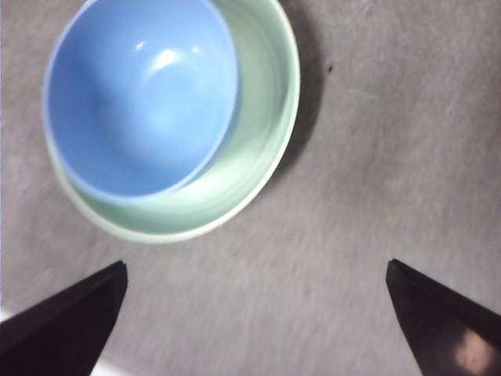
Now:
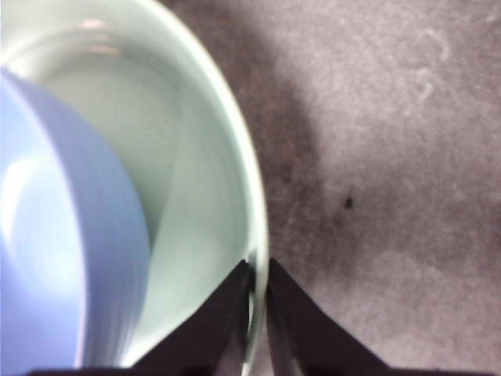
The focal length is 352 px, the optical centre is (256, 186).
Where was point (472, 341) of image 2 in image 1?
[391, 127]
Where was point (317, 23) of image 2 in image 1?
out of view
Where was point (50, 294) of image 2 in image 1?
[158, 138]
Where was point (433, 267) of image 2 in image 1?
[371, 93]
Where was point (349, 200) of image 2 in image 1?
[330, 66]
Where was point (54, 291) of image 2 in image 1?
[161, 135]
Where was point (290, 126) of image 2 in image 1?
[299, 32]
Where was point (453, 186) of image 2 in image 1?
[380, 53]
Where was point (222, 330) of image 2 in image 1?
on the gripper
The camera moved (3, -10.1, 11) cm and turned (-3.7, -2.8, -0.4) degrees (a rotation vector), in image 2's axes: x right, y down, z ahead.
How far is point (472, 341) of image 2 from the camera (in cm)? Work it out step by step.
Same point in image 1: (391, 127)
Lens distortion: small
Without the rotation = (391, 127) rotated by (3.7, 2.8, 0.4) degrees = (414, 103)
Parallax in y = 103 - 341 = -238 px
Pixels from centre = 103 - 186 = -83 px
Depth = (focal length · move down - pixels from centre · move ahead) / parallax = (352 · (-10.1) - (-83) · 11) / (-238) = (-3555.2 - (-913)) / (-238) = -2642.2 / (-238) = 11.1 cm
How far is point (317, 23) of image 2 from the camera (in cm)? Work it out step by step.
Same point in image 1: out of view, so can't triangulate
Depth by eye ≈ 12.5 cm
